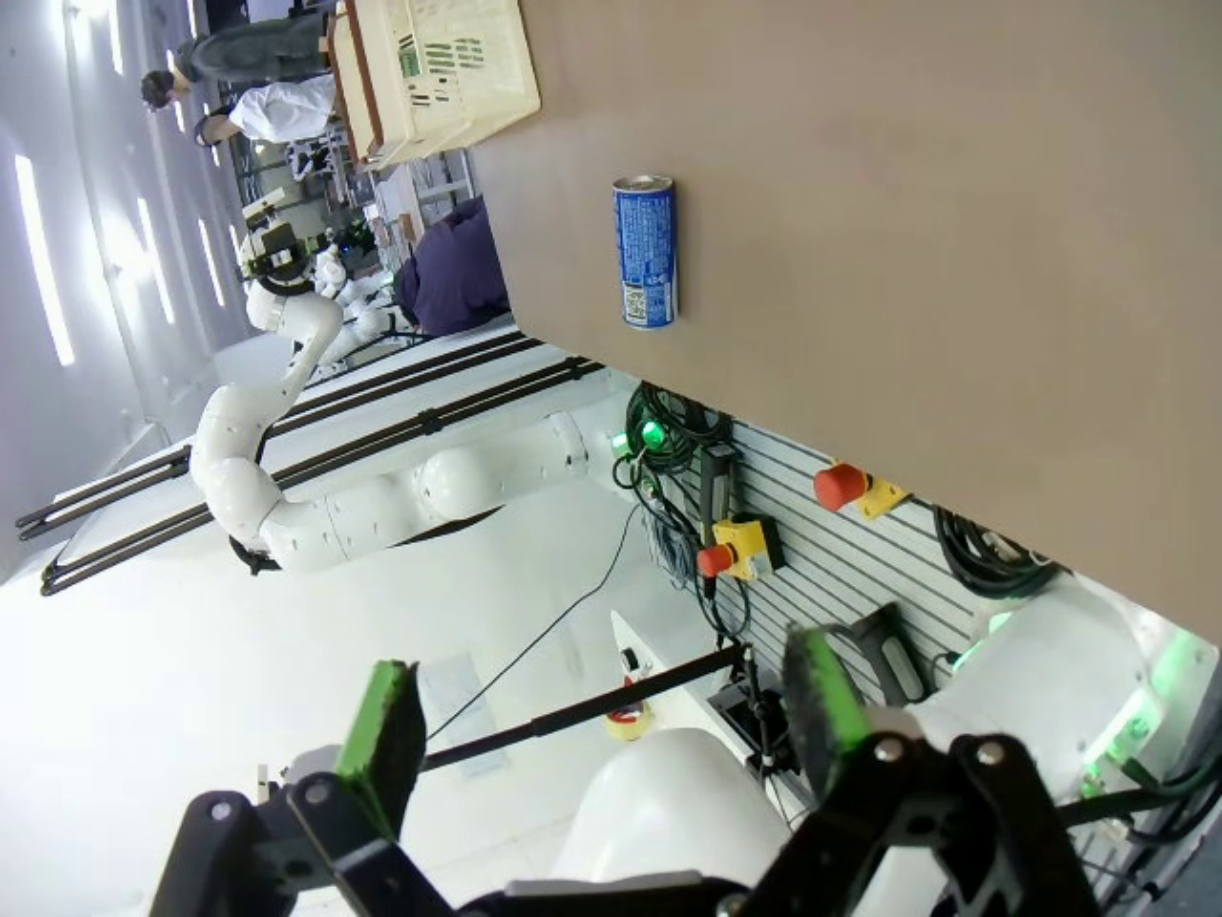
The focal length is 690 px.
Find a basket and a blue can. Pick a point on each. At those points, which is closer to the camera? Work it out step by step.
Basket: pixel (455, 56), depth ≈ 69.1 cm
Blue can: pixel (646, 195), depth ≈ 54.6 cm
Comparison: 54.6 < 69.1
Closer: blue can
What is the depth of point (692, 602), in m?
1.336
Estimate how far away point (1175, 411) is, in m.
0.232
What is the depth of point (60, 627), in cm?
142.3
